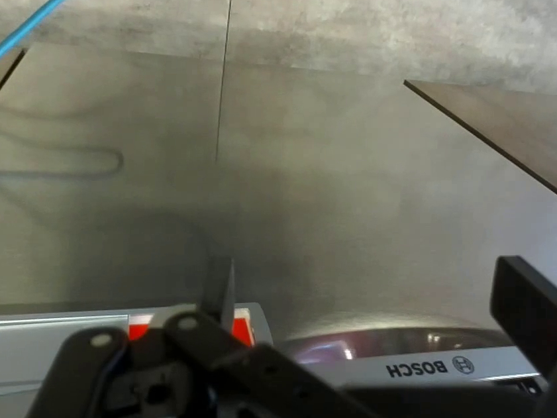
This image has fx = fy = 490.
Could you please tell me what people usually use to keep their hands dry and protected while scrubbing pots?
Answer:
Rubber gloves
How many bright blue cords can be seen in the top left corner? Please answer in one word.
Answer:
One
Which sits in front relative to the camera, the BOSCH lettering @ (417, 369) or the spot at (181, 136)? Tell me briefly.
Answer:
The BOSCH lettering @ (417, 369) is the nearer one.
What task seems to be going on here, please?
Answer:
Moving a gripper near a Bosch appliance
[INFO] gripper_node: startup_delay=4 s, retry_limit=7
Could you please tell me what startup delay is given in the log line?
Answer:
The startup delay is 4 s.
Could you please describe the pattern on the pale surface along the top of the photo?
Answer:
It has a mottled, stone-like pattern in grey and beige.
Need to know if the spot at (444, 199) is further from the camera than the spot at (504, 61). Write 1 for yes and 0 for no.
Answer:
0
